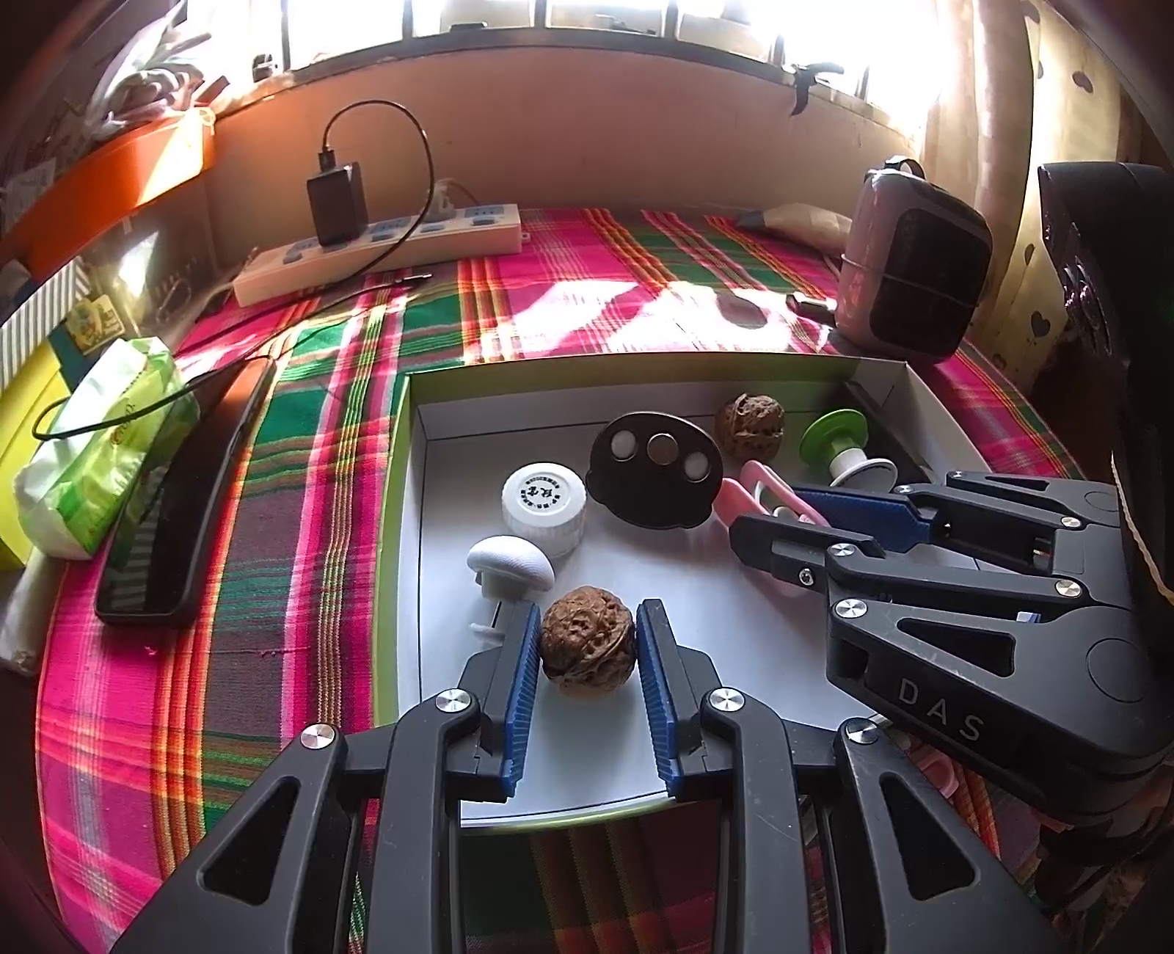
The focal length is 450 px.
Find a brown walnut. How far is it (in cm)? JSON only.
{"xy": [587, 645], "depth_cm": 10.5}
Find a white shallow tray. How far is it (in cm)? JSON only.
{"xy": [587, 754], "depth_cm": 11.0}
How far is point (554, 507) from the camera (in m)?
0.14
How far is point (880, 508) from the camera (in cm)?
12.2
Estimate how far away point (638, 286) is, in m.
0.28
